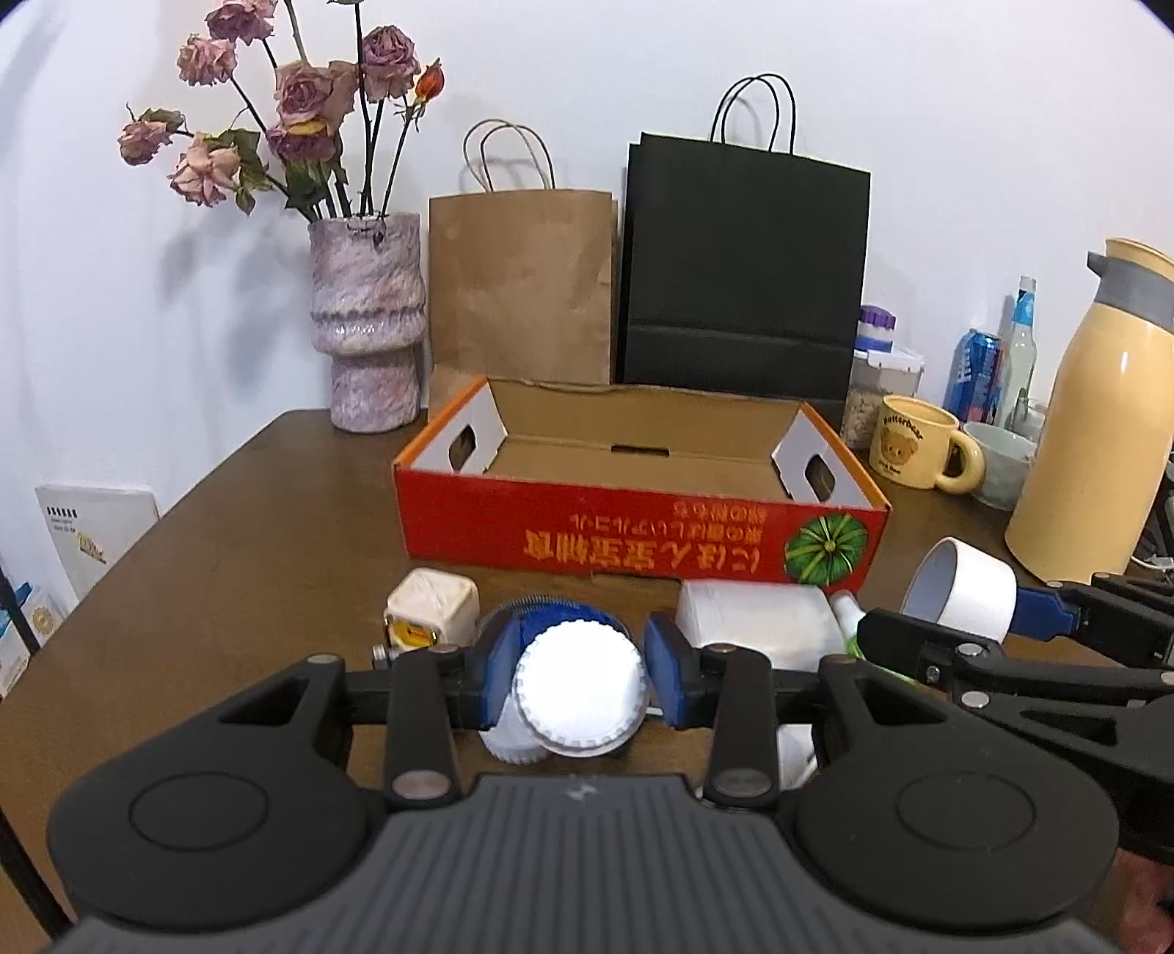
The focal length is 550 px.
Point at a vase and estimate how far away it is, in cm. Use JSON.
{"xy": [368, 279], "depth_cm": 49.6}
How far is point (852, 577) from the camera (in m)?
0.346
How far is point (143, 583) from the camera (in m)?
0.314
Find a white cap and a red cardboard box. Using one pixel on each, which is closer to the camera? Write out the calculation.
White cap: pixel (580, 684), depth ≈ 12.8 cm
Red cardboard box: pixel (577, 465), depth ≈ 52.6 cm
Compare the depths: 12.8 < 52.6
Answer: white cap
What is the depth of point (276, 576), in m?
0.345
